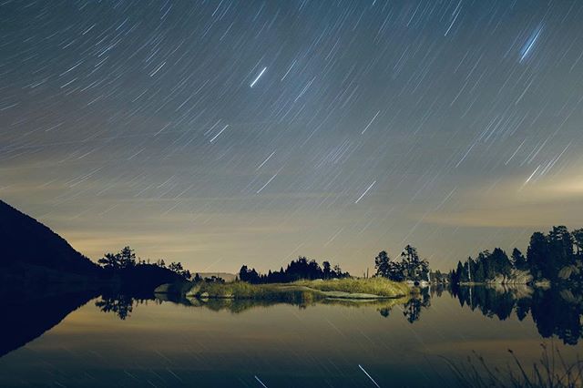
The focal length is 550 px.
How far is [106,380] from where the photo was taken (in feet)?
56.5

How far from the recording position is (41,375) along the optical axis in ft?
58.5

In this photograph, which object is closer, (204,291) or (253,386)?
(253,386)

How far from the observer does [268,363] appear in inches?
771

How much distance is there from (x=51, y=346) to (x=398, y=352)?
1523 cm

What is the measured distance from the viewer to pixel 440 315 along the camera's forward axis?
39.7 metres

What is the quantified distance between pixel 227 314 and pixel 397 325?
45.7 feet

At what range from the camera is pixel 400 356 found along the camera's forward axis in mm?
20719

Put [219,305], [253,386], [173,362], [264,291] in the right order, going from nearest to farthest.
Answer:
[253,386] < [173,362] < [219,305] < [264,291]

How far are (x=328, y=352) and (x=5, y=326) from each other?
69.1ft

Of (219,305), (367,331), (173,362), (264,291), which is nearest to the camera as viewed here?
(173,362)

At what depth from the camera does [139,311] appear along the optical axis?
4575 cm

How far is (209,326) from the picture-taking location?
31406mm

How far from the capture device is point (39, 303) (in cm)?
5747

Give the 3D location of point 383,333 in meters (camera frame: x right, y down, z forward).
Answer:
(4.56, 6.97, 27.17)

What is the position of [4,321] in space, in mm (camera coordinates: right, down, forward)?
(-18831, 8326, 35719)

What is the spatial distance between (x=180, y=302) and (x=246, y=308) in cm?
1339

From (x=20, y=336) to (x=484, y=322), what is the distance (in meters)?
26.5

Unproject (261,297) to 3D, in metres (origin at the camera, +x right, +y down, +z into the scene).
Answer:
(-3.43, 11.98, 63.16)

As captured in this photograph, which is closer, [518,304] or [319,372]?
[319,372]

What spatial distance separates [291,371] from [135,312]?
28681mm

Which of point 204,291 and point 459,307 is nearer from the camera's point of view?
point 459,307

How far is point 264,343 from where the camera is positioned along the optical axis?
2436 cm
